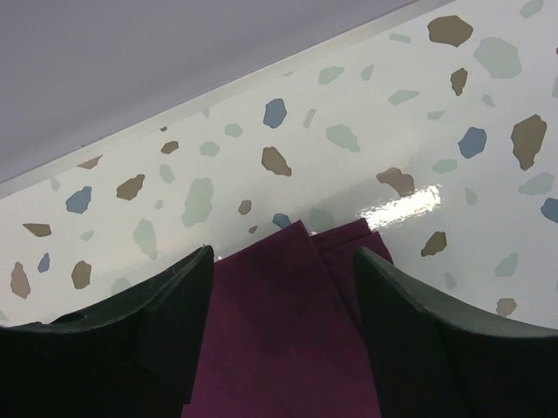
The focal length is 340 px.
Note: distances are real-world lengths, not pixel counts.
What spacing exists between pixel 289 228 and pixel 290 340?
0.186ft

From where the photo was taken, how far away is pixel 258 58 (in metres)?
0.183

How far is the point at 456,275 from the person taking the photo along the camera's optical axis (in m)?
0.167

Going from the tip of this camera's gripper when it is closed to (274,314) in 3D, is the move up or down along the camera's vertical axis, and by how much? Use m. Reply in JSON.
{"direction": "down", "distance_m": 0.033}

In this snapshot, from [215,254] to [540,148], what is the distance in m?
0.171

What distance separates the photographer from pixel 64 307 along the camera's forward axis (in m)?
0.191

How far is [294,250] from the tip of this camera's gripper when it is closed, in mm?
24

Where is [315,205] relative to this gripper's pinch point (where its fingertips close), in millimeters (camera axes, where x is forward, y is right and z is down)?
(27, 16, -22)

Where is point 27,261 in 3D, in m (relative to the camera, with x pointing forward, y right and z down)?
(0.195, -0.149, 0.027)

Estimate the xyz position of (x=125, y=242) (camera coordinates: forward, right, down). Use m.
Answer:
(0.188, -0.088, 0.015)

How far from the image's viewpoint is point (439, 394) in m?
0.068

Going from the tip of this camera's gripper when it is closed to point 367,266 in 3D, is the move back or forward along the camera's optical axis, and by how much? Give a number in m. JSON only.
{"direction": "back", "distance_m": 0.026}

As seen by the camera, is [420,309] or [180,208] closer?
[420,309]

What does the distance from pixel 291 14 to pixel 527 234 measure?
6.41 inches

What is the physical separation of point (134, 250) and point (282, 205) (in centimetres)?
8.5

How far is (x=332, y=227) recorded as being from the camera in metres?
0.175

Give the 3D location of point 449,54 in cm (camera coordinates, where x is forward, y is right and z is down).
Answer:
(17.1, 8.2, -8.1)

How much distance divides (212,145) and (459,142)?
127mm

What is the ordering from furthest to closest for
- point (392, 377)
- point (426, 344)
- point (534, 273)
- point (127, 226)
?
point (127, 226), point (534, 273), point (392, 377), point (426, 344)

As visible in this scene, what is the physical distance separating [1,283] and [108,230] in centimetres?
7.4

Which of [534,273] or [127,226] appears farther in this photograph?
[127,226]

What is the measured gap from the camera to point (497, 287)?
0.541ft

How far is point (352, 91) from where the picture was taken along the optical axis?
0.176m

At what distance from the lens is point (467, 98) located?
169 mm

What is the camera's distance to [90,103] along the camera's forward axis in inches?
7.53

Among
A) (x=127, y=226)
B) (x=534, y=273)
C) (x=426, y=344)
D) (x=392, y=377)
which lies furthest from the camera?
(x=127, y=226)

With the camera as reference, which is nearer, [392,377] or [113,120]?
[392,377]
